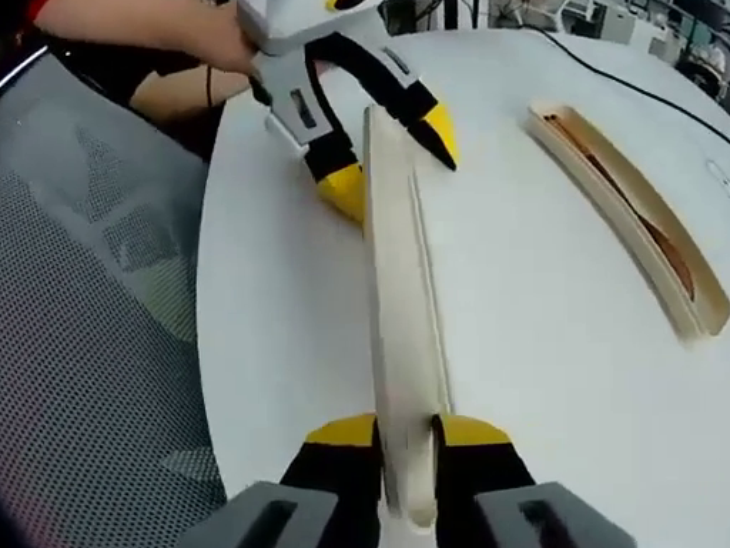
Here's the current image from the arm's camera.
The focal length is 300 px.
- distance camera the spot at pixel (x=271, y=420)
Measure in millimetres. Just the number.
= 142
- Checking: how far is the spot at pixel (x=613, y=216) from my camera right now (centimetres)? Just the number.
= 15.6
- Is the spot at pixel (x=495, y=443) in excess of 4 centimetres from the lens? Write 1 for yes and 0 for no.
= 1
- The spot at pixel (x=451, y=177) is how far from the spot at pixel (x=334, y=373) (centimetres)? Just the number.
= 15.3
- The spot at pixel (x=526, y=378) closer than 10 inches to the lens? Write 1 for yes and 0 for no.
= 1
